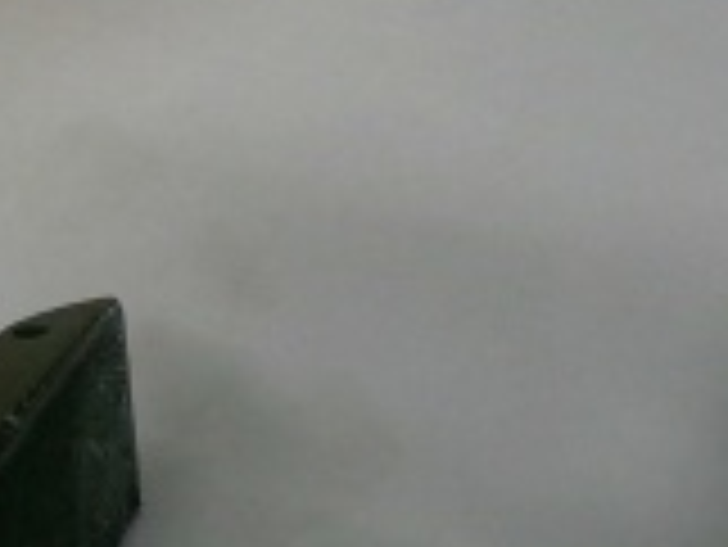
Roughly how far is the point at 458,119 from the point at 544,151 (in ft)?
0.039

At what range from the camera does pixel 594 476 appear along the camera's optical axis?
0.333 ft

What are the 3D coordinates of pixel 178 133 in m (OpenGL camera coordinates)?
(-0.023, 0.018, -0.127)

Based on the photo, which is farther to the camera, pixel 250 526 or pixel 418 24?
pixel 418 24

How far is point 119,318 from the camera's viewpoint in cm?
8.9

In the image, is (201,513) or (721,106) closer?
(201,513)

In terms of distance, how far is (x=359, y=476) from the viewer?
0.336ft

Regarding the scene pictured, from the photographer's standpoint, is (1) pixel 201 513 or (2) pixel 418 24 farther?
(2) pixel 418 24

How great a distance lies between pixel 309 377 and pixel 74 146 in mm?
45

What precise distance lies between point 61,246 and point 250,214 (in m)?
0.023

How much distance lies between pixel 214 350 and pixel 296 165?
27mm

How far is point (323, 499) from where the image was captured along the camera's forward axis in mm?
101

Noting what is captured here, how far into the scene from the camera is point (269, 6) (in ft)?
0.452

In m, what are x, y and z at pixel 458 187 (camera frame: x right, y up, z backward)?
(0.012, 0.010, -0.121)

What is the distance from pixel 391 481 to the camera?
0.102m

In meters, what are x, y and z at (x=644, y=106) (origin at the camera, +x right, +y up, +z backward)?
(0.036, 0.021, -0.127)

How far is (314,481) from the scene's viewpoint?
0.102 meters

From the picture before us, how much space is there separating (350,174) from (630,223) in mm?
35

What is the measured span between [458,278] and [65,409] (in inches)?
2.06

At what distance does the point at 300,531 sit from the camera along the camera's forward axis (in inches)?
3.92

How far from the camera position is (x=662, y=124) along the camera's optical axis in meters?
0.126
